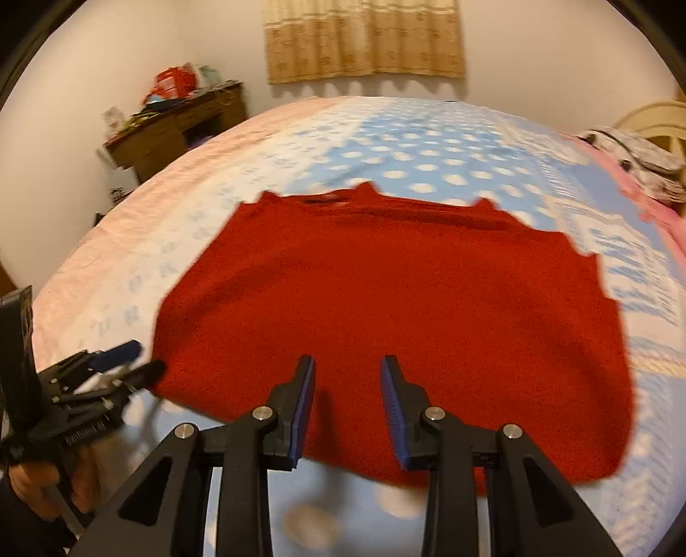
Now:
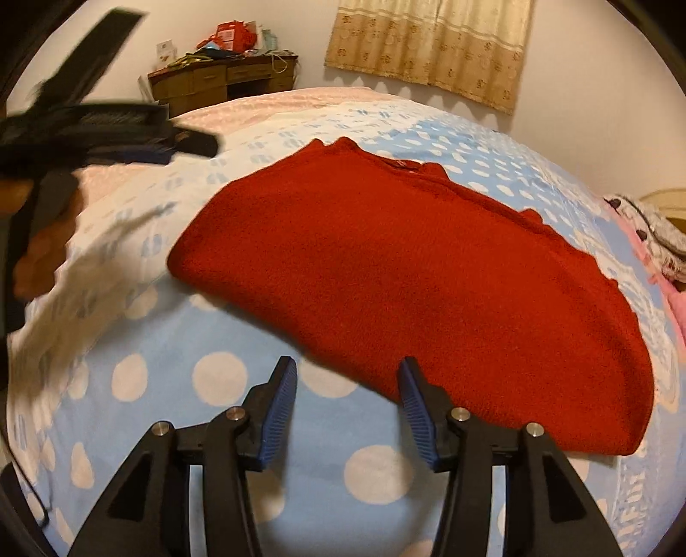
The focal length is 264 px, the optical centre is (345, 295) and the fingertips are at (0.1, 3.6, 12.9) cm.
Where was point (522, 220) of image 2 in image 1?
[468, 220]
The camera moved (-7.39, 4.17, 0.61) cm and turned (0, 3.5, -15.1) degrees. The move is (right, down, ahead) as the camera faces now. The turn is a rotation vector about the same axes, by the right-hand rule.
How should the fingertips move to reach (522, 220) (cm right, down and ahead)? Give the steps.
Same point in image 1: (468, 220)
Lens distortion: too large to triangulate
Depth ≈ 23.7 cm
Right of the camera ≈ 19.6 cm
Down from the camera ≈ -8.3 cm
Offset = (right, down, depth) - fingertips = (19.6, -8.3, 23.7) - (0.1, 3.6, 12.9) = (19.5, -11.9, 10.8) cm
Between the fingers? no
